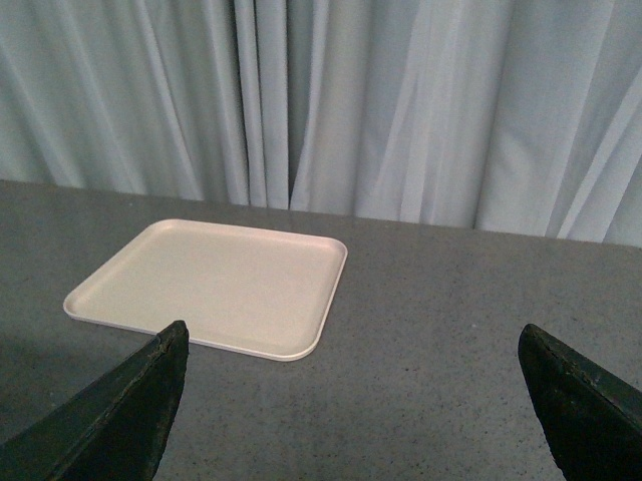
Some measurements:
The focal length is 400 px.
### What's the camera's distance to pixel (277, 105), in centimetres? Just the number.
58.1

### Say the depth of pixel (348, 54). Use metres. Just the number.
0.534

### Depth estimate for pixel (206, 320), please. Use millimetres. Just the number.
451

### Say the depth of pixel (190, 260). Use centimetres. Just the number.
55.7

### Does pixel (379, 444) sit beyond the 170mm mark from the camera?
Yes

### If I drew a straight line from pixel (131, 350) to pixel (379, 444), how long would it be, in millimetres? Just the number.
267

